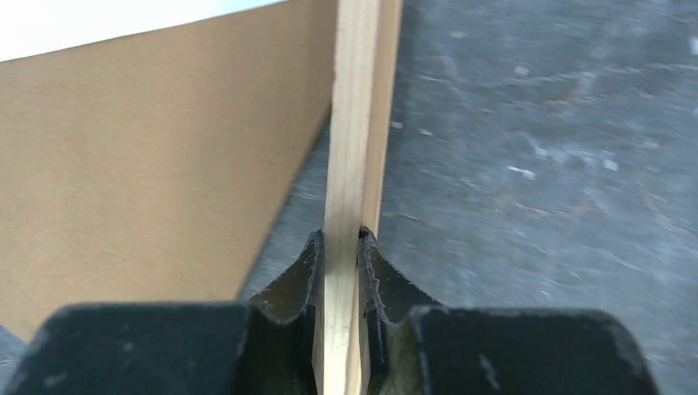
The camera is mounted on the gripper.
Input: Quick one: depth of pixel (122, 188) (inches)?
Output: 7.7
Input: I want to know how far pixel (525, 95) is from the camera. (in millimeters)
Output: 147
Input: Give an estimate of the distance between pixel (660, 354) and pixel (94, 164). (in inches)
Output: 11.6
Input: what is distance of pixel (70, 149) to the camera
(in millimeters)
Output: 198
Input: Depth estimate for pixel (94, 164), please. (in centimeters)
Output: 19.7
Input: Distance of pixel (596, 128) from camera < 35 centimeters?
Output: Yes.
